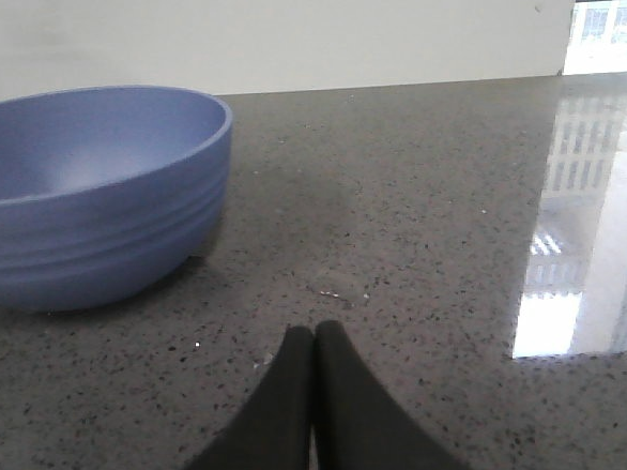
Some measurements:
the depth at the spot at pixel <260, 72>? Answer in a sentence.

From the viewpoint of this photo, the spot at pixel <260, 72> is 547 mm away.

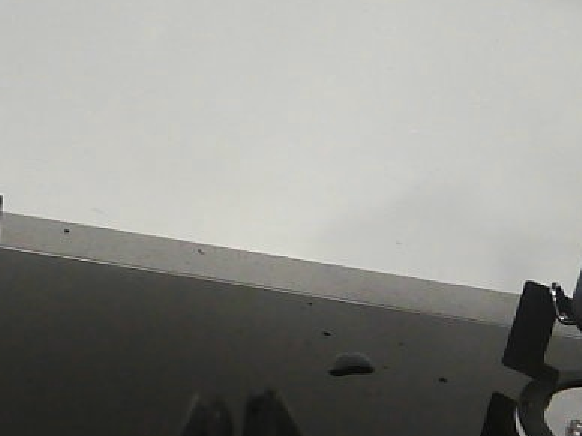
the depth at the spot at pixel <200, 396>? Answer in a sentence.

From the viewpoint of this photo, the spot at pixel <200, 396> is 346 mm away.

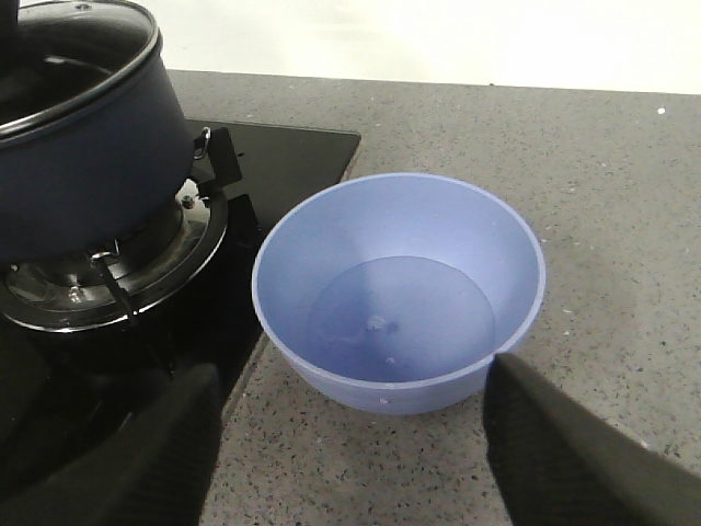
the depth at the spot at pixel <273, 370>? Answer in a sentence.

From the viewpoint of this photo, the spot at pixel <273, 370> is 321 mm away.

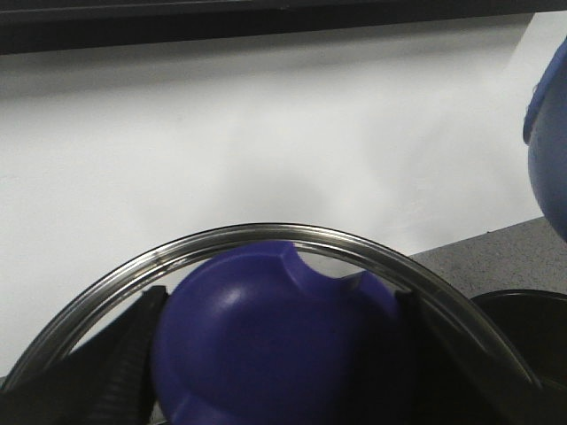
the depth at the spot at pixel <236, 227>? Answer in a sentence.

From the viewpoint of this photo, the spot at pixel <236, 227> is 180 mm away.

